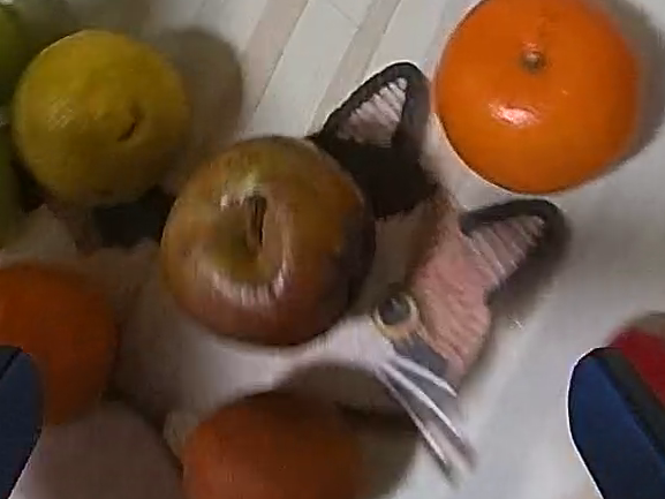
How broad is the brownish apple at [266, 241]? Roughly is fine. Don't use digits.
Six centimetres.
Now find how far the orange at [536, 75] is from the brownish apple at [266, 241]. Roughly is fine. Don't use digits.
Nine centimetres.
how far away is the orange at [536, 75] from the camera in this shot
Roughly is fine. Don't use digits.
Nineteen centimetres.
